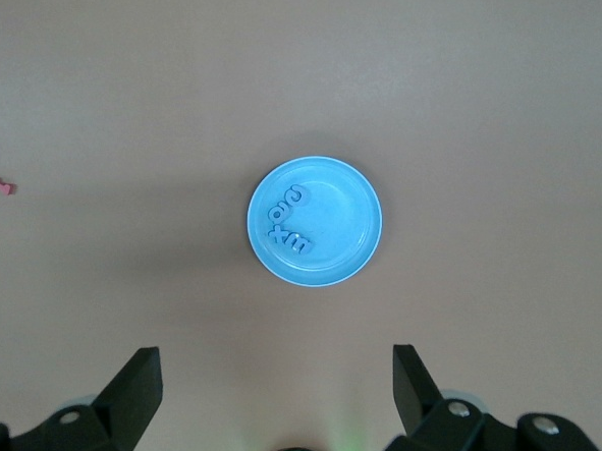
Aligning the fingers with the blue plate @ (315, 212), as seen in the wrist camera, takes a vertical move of 0.5 cm up.
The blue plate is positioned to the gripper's right.
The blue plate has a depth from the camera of 59.5 cm.
